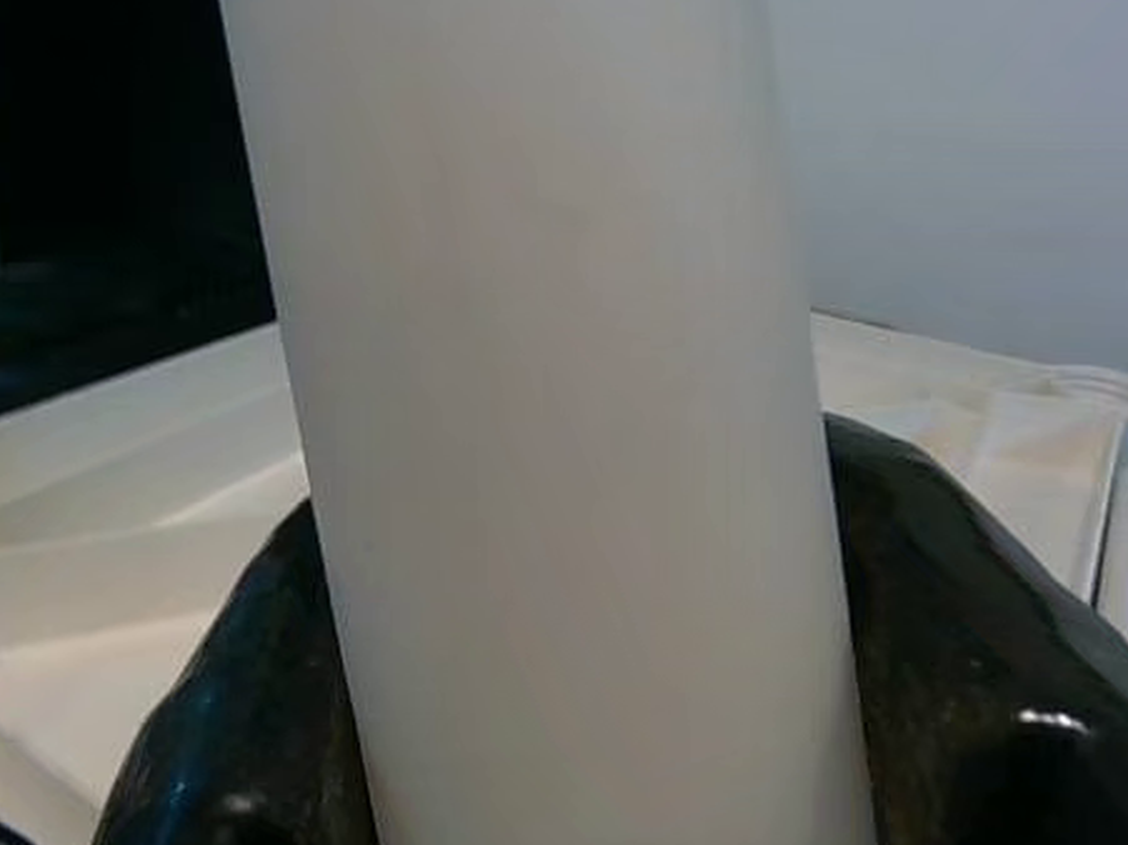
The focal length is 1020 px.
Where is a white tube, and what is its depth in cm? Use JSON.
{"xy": [493, 1], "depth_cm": 5.8}
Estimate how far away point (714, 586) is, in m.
0.061
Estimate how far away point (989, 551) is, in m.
0.064
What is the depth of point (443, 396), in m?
0.061
